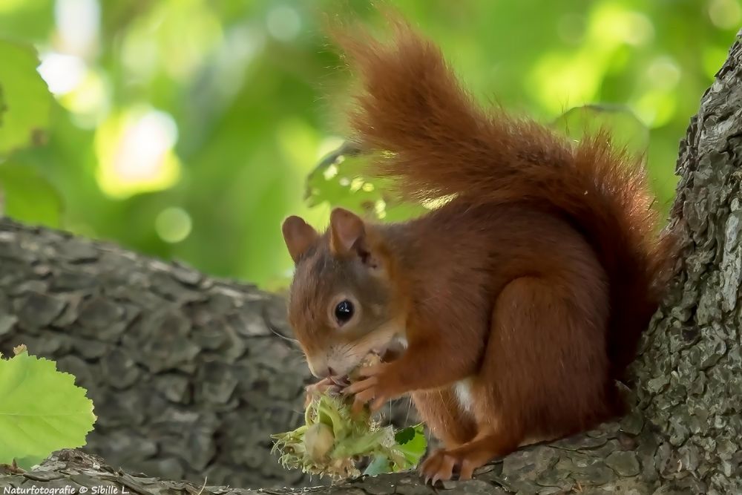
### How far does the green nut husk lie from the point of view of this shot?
0.510 m

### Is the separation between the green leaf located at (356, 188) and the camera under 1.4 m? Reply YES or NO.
YES

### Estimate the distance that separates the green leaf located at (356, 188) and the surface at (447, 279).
0.104 m

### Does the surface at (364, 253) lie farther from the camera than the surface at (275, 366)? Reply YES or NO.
NO

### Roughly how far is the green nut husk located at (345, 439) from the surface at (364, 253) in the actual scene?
0.087 m

